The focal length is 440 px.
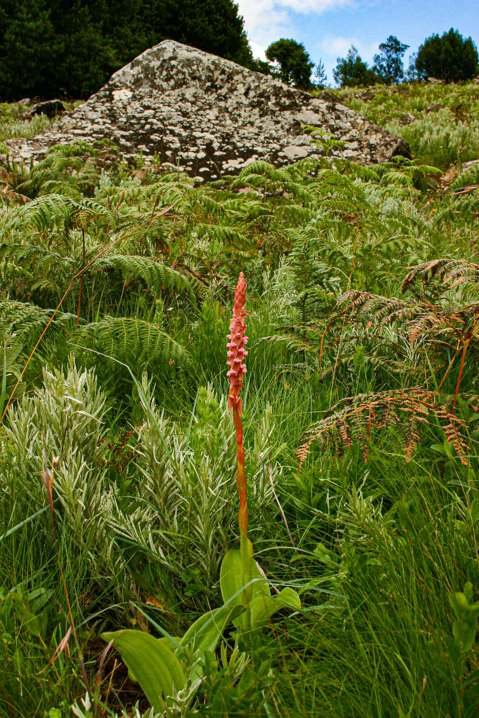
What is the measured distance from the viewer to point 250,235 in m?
4.01

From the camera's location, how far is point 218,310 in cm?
268

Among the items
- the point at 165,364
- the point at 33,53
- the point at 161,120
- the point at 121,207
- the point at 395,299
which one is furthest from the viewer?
the point at 33,53

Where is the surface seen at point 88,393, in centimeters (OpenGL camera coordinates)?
(-54, -12, -156)

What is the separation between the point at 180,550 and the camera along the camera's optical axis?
1.34 meters

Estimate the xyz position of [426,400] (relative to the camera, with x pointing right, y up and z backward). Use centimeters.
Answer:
(66, -15, -157)

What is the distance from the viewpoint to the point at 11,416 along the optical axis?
152cm

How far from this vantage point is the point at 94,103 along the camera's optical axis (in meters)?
7.34

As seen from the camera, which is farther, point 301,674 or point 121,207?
point 121,207

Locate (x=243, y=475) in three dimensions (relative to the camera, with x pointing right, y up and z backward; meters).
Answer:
(0.01, -0.24, -0.92)

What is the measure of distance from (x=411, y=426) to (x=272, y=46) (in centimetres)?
3522

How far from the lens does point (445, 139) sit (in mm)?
9016

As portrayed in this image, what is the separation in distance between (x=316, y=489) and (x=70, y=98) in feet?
75.5

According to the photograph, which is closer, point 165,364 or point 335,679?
point 335,679

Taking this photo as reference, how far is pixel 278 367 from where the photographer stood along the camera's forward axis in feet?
7.34

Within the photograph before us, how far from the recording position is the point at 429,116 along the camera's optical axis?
12391mm

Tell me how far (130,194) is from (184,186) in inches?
17.6

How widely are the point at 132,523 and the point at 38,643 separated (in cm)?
36

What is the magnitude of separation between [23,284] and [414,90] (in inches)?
850

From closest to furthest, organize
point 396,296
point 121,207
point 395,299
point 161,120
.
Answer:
point 395,299 → point 396,296 → point 121,207 → point 161,120

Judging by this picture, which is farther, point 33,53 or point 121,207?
point 33,53

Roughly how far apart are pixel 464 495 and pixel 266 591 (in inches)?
28.8

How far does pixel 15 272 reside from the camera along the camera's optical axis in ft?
8.76
